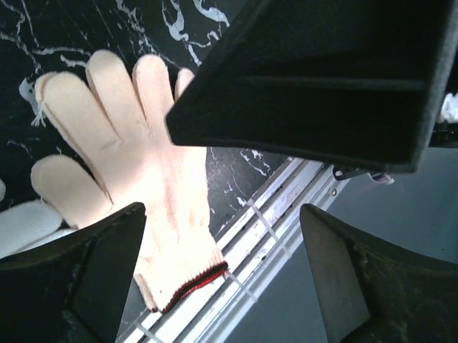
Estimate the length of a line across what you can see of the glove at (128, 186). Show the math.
True size ~ 20.0 cm
Opposite edges: (74, 75), (182, 297)
Size in the image = sqrt((182 - 74)**2 + (297 - 75)**2) = 247 px
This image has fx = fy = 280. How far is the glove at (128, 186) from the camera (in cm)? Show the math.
Distance from the camera = focal length * true size / size in the image = 280 * 20.0 / 247 = 22.7 cm
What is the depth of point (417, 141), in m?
0.070
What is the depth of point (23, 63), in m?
0.196
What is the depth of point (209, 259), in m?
0.259
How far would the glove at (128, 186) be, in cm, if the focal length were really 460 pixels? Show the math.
Distance from the camera = focal length * true size / size in the image = 460 * 20.0 / 247 = 37.2 cm
